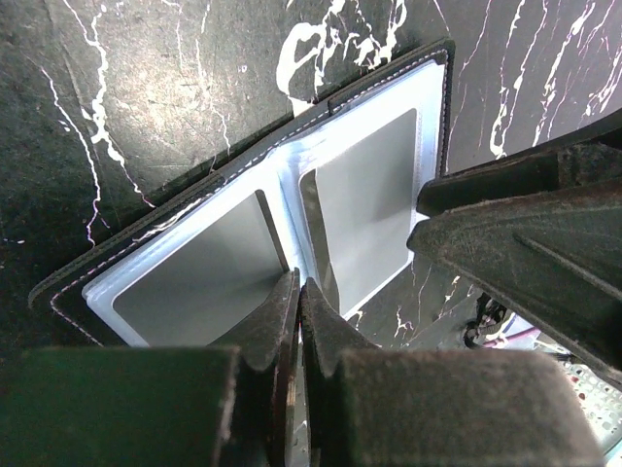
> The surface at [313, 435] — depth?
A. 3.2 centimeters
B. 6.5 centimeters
B
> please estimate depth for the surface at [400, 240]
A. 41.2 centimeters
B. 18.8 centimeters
B
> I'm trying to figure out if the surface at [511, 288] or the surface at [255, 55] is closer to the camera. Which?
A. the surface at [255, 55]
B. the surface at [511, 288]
A
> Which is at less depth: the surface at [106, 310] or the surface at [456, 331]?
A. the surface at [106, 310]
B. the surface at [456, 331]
A
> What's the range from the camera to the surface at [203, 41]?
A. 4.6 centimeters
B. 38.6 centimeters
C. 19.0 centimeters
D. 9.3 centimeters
D
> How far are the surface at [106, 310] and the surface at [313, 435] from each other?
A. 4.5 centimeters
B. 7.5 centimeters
B
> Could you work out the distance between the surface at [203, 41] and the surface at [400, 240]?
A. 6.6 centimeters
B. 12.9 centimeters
B
